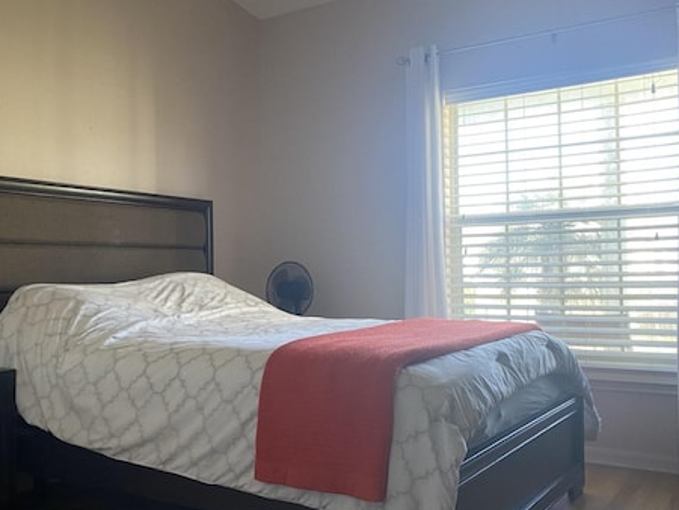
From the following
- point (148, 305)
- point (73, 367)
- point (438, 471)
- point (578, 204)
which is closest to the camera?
point (438, 471)

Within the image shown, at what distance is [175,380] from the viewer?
7.79 ft

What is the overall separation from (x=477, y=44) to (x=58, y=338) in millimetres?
2820

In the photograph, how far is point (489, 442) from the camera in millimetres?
2290

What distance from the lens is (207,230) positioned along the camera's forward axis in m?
4.26

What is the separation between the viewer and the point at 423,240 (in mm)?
4146

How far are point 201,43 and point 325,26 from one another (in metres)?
0.84

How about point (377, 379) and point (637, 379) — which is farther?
point (637, 379)

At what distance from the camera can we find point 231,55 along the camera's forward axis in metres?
4.67

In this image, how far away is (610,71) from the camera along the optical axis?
3.82 metres

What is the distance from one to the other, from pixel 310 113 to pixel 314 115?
0.04m

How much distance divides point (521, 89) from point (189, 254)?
82.1 inches

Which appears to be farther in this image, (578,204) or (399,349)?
(578,204)

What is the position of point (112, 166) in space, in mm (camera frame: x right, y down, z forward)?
(-1197, -466, 3709)

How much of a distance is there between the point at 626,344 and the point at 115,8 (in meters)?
3.20

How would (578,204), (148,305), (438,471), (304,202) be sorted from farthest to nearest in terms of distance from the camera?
(304,202), (578,204), (148,305), (438,471)

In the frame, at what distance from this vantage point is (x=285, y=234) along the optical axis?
4791mm

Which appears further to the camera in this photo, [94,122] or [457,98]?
[457,98]

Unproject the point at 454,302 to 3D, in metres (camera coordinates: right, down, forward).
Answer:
(0.67, 0.28, 4.27)

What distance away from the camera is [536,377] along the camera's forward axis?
8.88 ft

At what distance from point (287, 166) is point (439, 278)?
1.34 meters

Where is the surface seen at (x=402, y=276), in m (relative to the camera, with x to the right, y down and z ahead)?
(0.37, 0.13, 4.38)

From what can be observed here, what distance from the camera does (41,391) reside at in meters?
2.66
